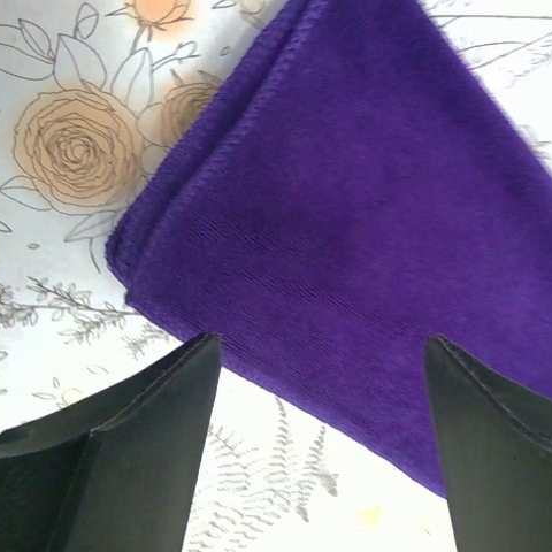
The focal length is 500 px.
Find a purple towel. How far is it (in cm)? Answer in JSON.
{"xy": [353, 223], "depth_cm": 20.1}
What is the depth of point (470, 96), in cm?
20.1
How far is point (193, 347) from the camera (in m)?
0.129
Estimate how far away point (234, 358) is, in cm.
19.9
